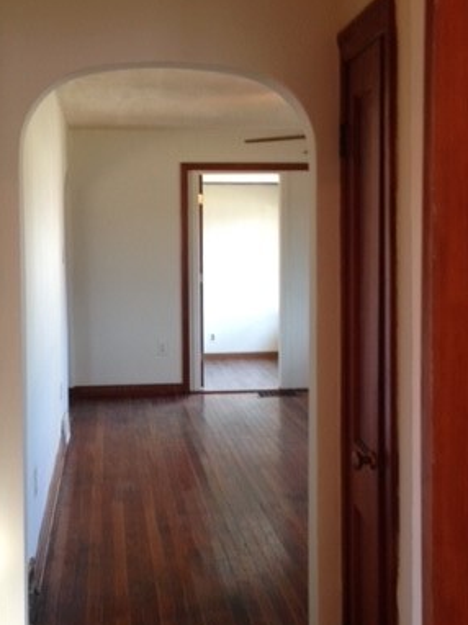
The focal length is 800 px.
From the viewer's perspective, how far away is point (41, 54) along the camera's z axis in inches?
93.8

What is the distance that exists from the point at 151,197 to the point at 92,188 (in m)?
0.54

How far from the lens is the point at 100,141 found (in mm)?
7223

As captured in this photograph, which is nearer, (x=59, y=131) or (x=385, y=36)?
(x=385, y=36)

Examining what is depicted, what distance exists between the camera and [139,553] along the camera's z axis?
13.4 ft

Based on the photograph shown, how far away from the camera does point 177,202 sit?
24.2 ft

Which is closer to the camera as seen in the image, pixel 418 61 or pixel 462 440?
pixel 462 440

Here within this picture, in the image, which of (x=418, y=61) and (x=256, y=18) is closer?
(x=418, y=61)

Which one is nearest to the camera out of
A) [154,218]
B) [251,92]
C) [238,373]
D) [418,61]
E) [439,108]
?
[439,108]

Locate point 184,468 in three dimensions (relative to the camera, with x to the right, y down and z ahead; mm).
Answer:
(-338, 1055, 5459)

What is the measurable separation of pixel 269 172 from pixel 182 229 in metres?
0.99

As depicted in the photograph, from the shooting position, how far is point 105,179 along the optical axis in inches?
286

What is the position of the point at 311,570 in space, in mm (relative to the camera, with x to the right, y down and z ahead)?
(259, 858, 2702)

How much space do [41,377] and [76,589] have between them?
3.41 ft

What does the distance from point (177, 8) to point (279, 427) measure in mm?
4590

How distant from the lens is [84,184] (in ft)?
23.8

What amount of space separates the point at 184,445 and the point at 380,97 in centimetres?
429

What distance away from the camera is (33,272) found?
12.0 feet

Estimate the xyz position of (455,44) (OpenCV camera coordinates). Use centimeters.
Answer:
(27, -32, 96)

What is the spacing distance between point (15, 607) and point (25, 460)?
1.48ft

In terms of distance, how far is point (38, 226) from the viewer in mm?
4007

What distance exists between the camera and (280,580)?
12.4 feet

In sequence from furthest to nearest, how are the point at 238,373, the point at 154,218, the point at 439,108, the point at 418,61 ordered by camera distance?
the point at 238,373
the point at 154,218
the point at 418,61
the point at 439,108
